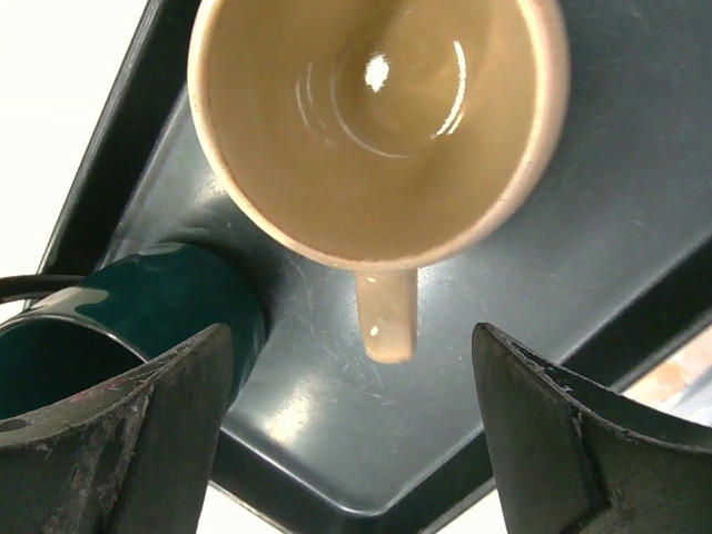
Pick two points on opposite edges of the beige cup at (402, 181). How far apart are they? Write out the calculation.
Actual size ≈ 7.9 cm
Edge pixels: (221, 181), (536, 181)
Size in the image = 536 - 221 = 315 px
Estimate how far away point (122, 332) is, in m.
0.16
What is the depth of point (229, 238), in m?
0.23
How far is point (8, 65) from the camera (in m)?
0.22
